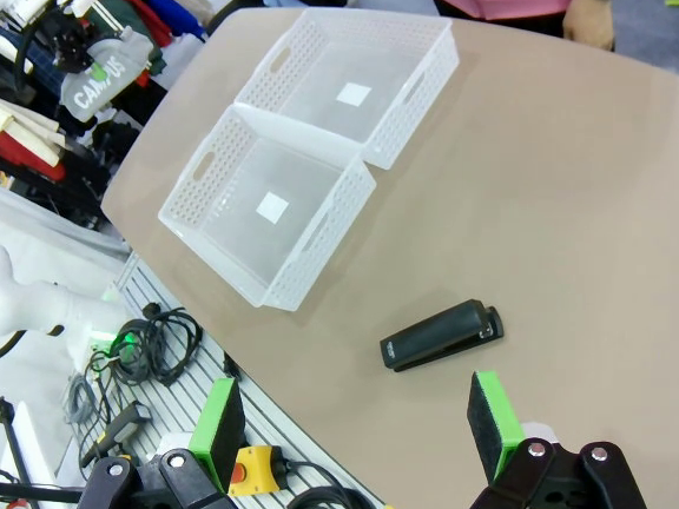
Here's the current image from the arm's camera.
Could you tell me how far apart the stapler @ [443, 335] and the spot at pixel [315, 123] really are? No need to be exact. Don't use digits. thirty-nine centimetres
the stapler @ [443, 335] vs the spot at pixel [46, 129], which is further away the spot at pixel [46, 129]
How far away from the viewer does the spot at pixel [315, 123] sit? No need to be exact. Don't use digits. sixty-three centimetres
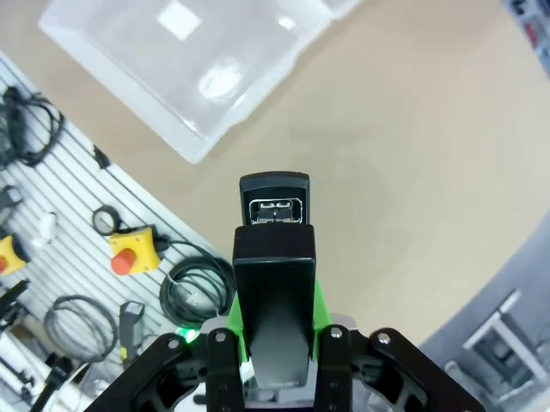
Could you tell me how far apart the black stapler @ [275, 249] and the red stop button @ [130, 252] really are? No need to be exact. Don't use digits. forty-nine centimetres
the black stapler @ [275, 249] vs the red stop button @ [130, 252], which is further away the red stop button
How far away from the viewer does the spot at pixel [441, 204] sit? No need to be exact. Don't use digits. forty-two centimetres
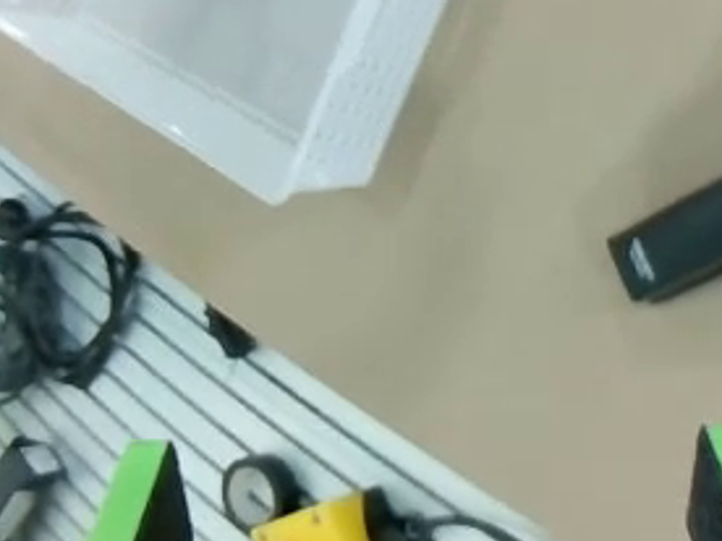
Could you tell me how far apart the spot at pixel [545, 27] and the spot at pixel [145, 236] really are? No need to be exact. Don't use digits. twenty-seven centimetres
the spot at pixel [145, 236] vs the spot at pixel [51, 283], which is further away the spot at pixel [51, 283]
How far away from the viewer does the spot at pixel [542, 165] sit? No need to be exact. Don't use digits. forty-two centimetres
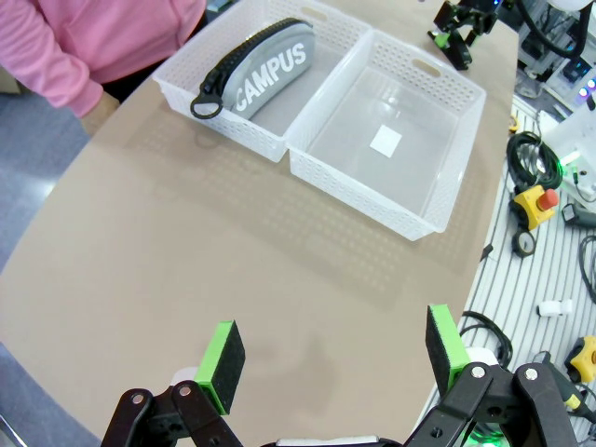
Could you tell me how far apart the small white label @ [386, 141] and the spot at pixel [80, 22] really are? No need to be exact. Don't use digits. fifty-four centimetres
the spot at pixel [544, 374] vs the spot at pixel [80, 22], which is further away the spot at pixel [80, 22]
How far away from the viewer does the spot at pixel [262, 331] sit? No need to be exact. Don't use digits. thirty-eight centimetres
